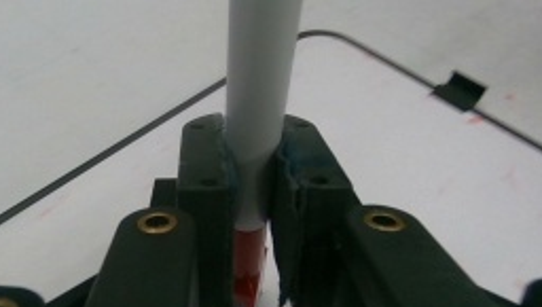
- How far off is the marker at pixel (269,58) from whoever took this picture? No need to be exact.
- 8 centimetres
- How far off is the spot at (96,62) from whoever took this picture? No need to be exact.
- 20 centimetres
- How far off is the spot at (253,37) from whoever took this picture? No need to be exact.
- 8 centimetres
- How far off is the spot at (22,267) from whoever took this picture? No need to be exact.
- 13 centimetres
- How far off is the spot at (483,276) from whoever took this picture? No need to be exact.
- 15 centimetres
